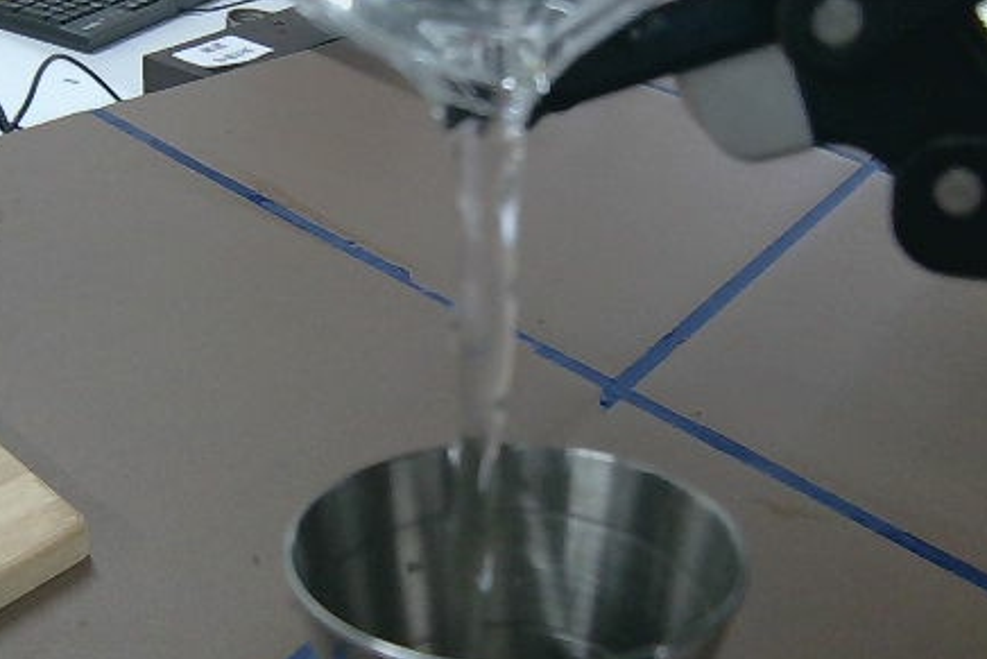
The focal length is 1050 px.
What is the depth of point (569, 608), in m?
0.131
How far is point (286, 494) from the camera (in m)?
0.418
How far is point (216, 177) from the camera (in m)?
0.639
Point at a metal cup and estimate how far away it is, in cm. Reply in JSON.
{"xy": [517, 637], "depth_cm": 13.2}
